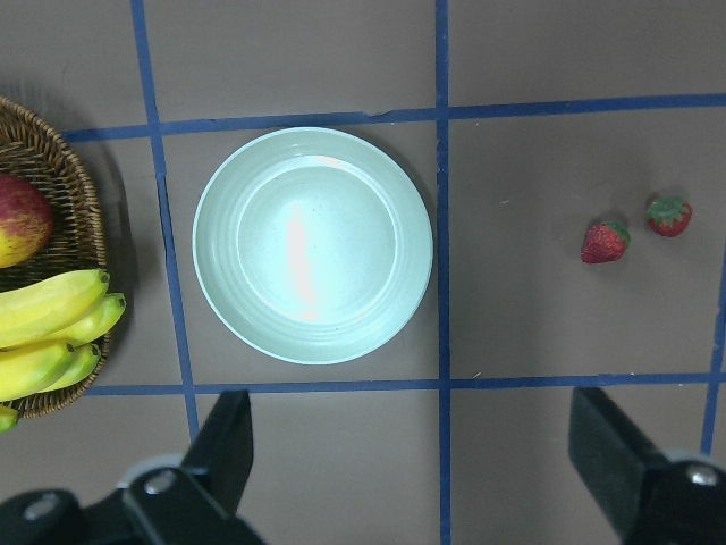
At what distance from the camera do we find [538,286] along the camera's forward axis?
1.502 ft

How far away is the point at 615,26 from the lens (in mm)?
405

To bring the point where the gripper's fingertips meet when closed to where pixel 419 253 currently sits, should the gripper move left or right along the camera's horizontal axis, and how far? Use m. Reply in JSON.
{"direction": "right", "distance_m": 0.027}

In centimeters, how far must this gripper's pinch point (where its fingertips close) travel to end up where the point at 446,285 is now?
30.8

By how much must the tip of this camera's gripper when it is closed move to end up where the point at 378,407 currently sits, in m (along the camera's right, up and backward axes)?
(-0.006, -0.087, -0.333)

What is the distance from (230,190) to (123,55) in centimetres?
13.9

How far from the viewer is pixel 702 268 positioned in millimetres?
448

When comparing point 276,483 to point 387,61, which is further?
point 276,483

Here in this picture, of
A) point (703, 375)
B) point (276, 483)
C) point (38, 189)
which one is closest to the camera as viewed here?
point (38, 189)

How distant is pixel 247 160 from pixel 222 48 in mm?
92

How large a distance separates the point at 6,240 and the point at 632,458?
1.452 ft

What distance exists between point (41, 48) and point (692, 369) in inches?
24.30

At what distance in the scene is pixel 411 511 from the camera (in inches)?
20.41

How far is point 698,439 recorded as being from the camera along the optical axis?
1.594 feet

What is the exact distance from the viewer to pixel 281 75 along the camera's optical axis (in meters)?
0.43

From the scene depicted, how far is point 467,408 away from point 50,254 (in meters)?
0.40

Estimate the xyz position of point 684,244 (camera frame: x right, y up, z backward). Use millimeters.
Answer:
(262, 22, -444)

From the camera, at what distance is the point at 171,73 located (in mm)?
430

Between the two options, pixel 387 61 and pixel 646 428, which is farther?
pixel 646 428

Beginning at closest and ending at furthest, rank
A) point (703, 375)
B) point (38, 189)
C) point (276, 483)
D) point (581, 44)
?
point (581, 44) → point (38, 189) → point (703, 375) → point (276, 483)

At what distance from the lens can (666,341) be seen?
46.4cm

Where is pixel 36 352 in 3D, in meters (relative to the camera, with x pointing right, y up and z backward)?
(-0.254, -0.062, -0.401)

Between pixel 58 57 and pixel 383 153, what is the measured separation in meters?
0.28

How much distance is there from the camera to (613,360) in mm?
471

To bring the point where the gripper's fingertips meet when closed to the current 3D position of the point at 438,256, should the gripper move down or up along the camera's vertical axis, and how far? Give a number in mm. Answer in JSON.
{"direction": "up", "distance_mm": 52}

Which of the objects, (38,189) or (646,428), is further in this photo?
(646,428)

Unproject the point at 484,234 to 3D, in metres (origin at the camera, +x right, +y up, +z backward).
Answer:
(0.095, 0.031, -0.449)
